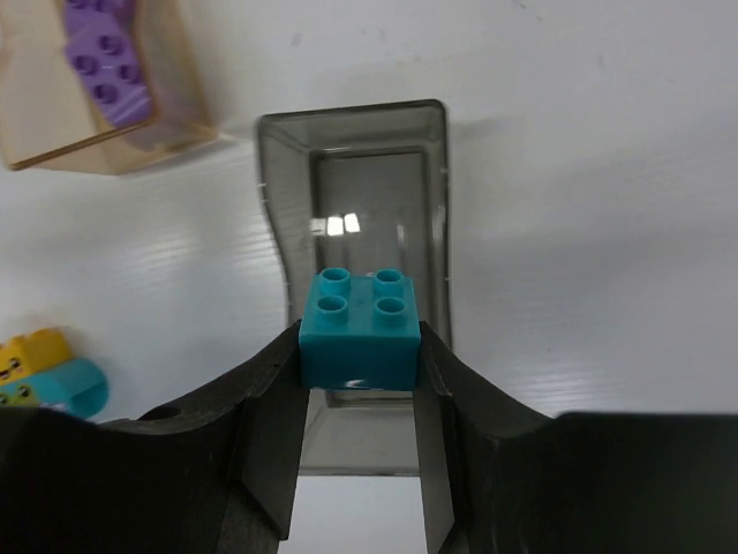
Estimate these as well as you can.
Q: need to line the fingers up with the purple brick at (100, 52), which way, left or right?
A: left
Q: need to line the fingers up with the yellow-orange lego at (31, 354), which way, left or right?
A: left
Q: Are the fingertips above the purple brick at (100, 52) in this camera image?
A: no
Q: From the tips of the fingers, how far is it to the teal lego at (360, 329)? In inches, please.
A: around 1.1 inches
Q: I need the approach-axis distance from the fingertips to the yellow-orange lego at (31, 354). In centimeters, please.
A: around 4.7 centimeters
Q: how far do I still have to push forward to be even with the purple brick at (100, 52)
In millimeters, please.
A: around 136 millimeters
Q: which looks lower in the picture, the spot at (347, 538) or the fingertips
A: the spot at (347, 538)
